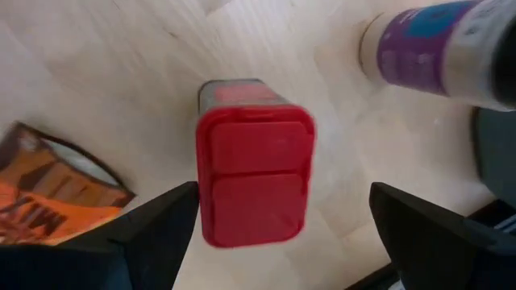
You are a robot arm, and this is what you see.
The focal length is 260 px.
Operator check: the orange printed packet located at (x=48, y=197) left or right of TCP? I'd say left.
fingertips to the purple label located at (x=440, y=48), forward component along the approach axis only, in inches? 1.2 in more.
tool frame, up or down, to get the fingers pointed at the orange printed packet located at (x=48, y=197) Move the gripper down.
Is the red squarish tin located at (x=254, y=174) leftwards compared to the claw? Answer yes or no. yes
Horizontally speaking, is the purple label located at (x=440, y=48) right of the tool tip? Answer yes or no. yes
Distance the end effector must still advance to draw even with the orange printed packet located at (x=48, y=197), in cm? Around 3.8 cm to go.
